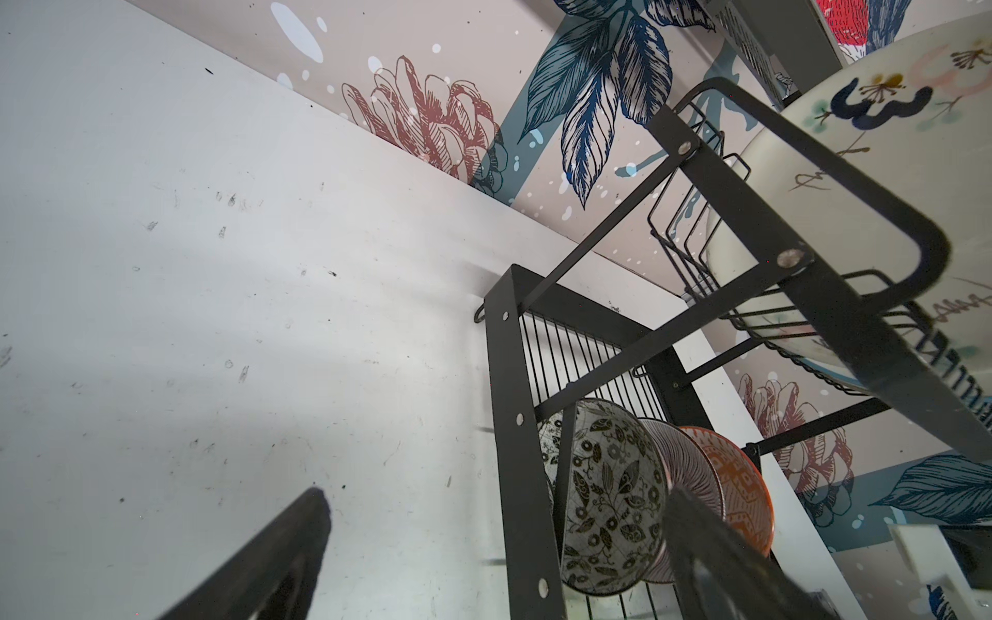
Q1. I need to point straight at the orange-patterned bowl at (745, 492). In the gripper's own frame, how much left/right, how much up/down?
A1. 20.7 cm to the right, then 16.8 cm down

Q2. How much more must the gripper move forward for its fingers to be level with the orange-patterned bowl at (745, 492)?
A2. Approximately 12.4 cm

